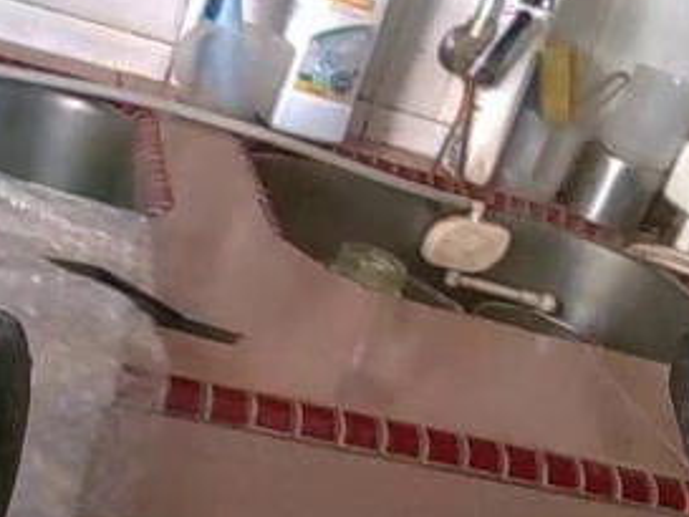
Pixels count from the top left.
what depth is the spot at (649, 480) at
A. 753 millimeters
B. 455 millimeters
B. 455 millimeters

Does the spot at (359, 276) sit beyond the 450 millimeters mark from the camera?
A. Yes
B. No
A. Yes

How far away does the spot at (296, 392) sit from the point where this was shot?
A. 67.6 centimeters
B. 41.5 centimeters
B. 41.5 centimeters

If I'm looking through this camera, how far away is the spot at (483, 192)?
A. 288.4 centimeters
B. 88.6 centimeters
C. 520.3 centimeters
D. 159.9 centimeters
B. 88.6 centimeters

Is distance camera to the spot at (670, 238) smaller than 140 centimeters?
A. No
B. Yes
B. Yes

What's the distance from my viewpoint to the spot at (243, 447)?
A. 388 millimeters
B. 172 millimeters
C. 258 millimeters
A. 388 millimeters

